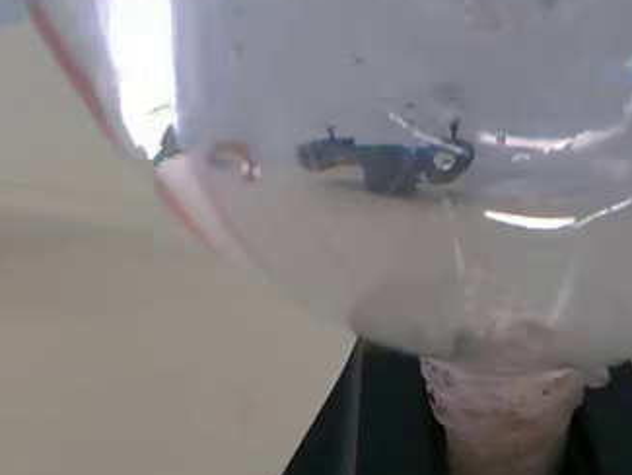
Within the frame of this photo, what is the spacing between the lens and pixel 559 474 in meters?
0.065

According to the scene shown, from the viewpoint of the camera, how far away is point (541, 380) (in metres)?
0.062

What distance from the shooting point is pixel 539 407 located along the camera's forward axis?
0.063 meters

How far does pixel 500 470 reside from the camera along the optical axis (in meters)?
0.064

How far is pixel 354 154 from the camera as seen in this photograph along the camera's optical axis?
0.267ft

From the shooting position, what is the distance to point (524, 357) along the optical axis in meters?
0.059

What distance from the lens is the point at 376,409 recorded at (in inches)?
2.57

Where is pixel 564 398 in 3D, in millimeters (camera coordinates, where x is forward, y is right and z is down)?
(64, 21, 14)

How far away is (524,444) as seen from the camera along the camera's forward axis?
0.209 feet

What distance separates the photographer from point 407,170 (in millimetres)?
76
